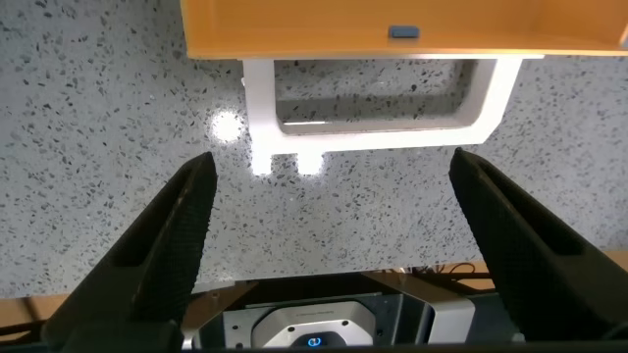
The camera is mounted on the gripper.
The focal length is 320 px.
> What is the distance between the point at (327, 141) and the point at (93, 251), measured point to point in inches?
7.1 inches
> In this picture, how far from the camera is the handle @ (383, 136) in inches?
7.0 inches
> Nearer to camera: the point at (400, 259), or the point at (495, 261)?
The point at (495, 261)
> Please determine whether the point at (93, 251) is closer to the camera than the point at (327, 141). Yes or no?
No
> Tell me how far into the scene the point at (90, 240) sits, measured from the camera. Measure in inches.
8.5 inches
